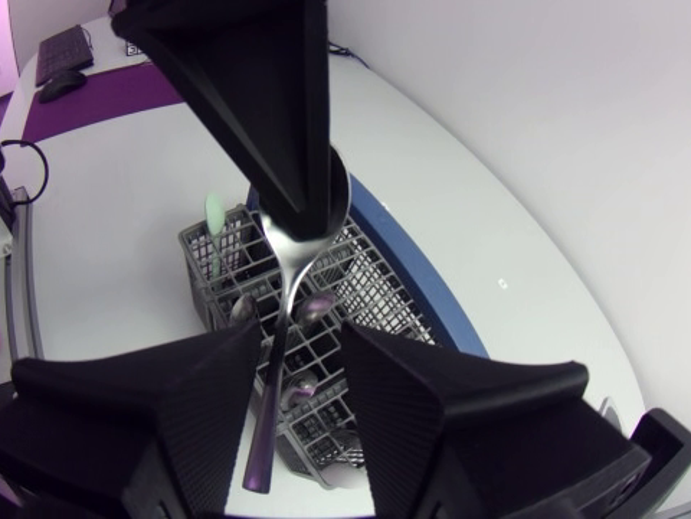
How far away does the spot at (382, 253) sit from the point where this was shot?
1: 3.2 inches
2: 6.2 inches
2: 6.2 inches
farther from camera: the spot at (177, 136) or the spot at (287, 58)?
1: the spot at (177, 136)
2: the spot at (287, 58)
1: the spot at (177, 136)
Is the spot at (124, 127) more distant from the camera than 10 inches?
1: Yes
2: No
1: Yes
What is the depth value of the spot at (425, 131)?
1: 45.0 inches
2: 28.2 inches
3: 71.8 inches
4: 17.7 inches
2: 28.2 inches
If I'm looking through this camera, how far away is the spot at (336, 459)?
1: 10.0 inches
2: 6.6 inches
2: 6.6 inches
